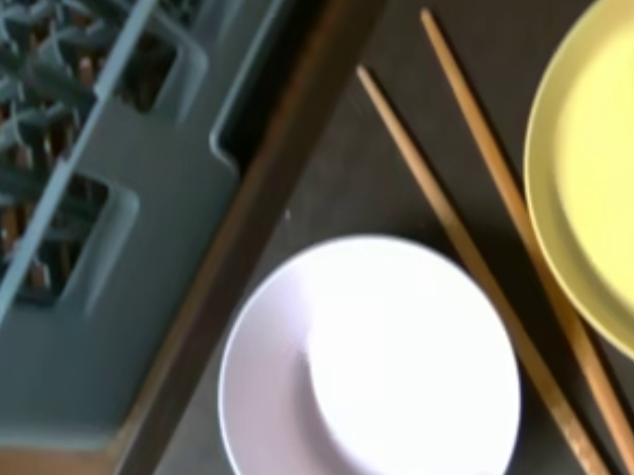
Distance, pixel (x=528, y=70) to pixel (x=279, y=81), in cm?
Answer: roughly 12.2 cm
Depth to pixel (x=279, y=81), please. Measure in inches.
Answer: Pixel (x=279, y=81) sits about 14.3 in away.
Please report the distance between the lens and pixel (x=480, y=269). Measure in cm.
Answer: It's 30.0 cm away.
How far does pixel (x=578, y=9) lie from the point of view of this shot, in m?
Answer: 0.311 m, roughly.
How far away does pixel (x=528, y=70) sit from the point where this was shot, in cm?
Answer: About 31.3 cm.
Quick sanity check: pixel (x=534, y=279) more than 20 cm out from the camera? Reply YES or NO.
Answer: YES
